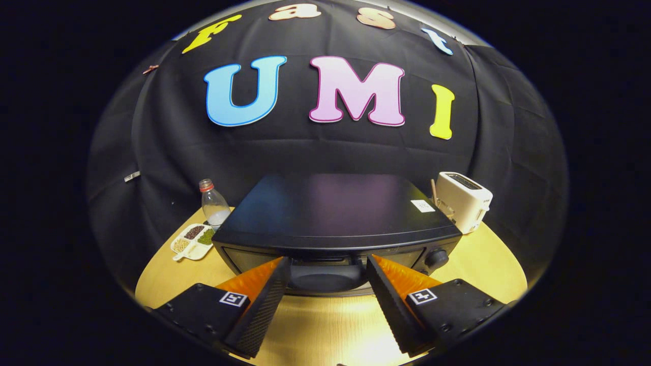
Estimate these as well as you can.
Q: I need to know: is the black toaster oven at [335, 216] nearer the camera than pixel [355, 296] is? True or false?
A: True
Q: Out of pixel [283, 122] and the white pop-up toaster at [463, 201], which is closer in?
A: The white pop-up toaster at [463, 201]
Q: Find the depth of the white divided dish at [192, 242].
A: Approximately 33.8 centimetres
